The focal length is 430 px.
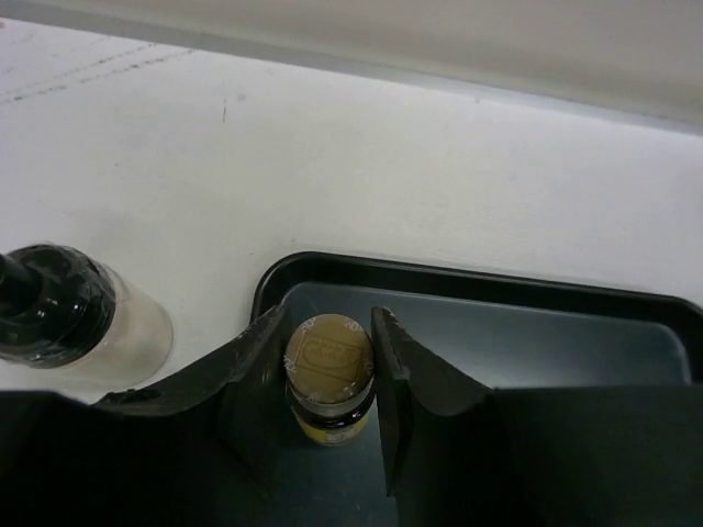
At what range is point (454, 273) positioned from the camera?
30.9 centimetres

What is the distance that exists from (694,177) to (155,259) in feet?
1.537

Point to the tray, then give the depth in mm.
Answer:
(461, 288), 319 mm

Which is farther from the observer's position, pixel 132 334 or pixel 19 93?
pixel 19 93

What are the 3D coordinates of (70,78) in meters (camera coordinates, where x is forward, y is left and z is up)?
(0.372, 0.240, 0.168)

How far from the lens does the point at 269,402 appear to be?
0.107 meters

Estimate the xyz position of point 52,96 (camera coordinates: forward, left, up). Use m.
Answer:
(0.365, 0.251, 0.150)

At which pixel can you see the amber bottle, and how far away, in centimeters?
[330,371], 12.7 centimeters

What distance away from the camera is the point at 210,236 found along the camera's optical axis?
1.086 ft

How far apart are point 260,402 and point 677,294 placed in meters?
0.377

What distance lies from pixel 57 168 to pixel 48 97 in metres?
0.074

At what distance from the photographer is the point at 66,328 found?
194mm

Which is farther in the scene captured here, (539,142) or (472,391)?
(539,142)

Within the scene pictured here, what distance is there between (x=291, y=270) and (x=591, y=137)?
0.302 m

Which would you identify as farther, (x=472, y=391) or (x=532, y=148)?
(x=532, y=148)

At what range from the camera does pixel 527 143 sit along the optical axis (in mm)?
382

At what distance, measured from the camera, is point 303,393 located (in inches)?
4.95

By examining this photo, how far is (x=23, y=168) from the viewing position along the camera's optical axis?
340 mm

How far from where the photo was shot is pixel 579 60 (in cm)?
38.4
